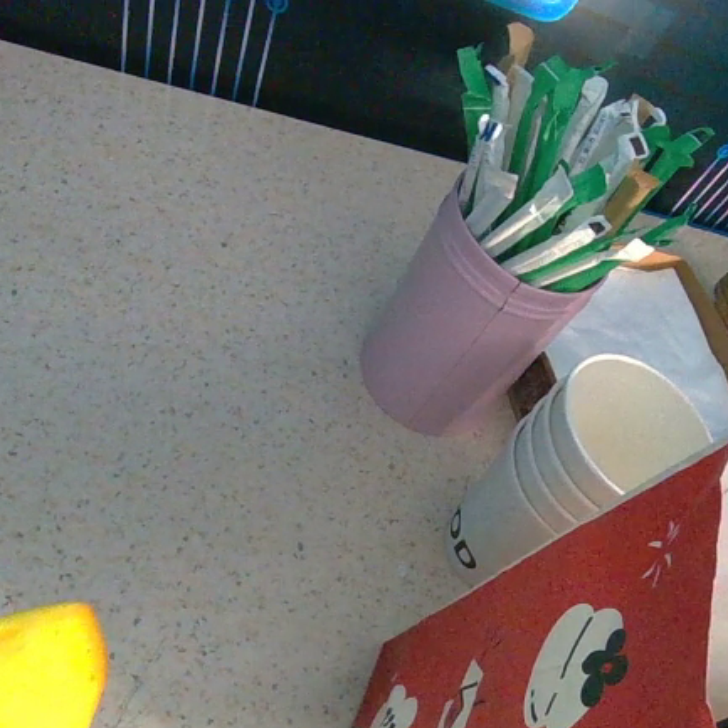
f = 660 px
gripper close to the pink cup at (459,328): should it move right or left to line up?
Answer: right
the move from the pink cup at (459,328) to the paper bag at (548,688) in camera left/right, up/down, forward/back?
Answer: right: 1.3 centimeters, down: 12.5 centimeters, back: 18.9 centimeters
